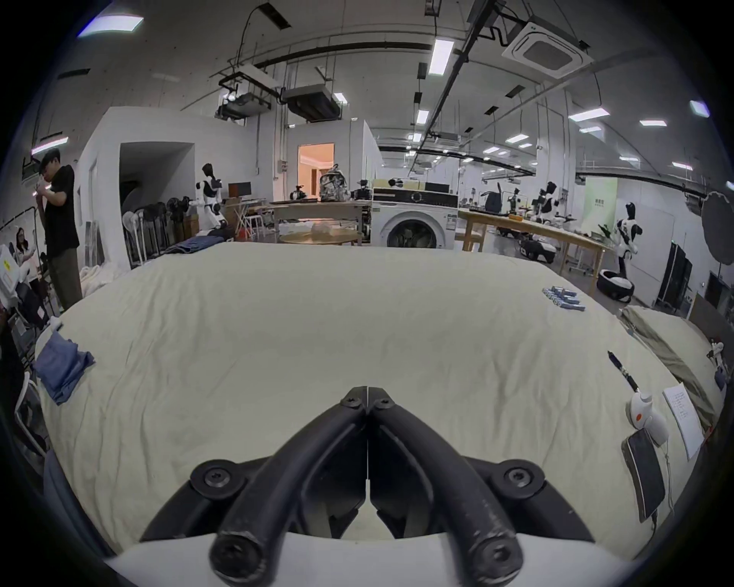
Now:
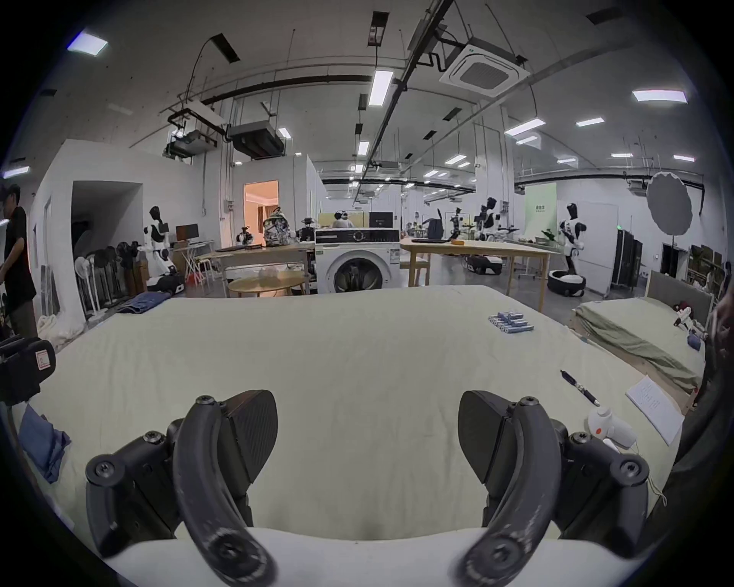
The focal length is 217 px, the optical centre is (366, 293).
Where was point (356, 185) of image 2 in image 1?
[412, 154]
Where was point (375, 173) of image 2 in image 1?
[434, 144]
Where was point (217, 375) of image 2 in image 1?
[265, 303]
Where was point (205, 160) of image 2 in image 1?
[259, 122]
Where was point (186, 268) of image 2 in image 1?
[237, 224]
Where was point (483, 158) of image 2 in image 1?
[545, 141]
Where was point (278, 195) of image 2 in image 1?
[334, 158]
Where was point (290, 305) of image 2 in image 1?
[344, 252]
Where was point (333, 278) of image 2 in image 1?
[387, 237]
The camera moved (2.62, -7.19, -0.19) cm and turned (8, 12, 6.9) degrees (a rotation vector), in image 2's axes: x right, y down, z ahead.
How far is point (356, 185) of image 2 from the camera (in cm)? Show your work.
In image 1: (412, 154)
Lens distortion: too large to triangulate
Estimated depth ≈ 773.2 cm
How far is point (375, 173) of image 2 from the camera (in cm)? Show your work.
In image 1: (434, 144)
Lens distortion: too large to triangulate
Estimated depth ≈ 775.2 cm
